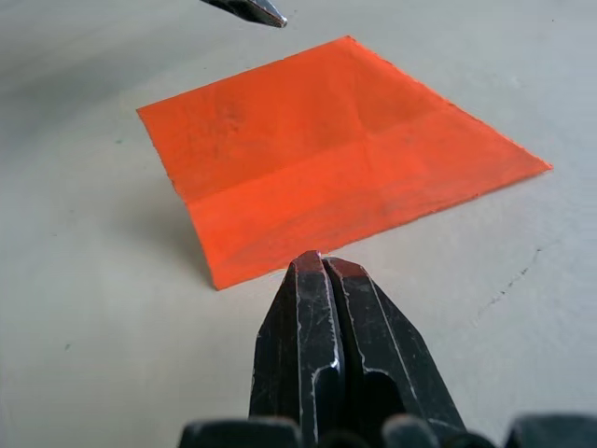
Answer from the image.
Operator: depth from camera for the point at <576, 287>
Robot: 11.6 cm.
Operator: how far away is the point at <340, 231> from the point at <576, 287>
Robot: 8.0 cm.
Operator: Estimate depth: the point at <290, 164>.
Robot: 14.8 cm.
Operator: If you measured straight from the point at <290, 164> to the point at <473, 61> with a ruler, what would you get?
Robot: 11.7 cm.
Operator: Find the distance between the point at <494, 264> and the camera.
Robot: 12.6 cm.
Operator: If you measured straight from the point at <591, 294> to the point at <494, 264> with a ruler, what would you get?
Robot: 2.9 cm.
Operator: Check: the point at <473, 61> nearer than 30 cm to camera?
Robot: Yes.
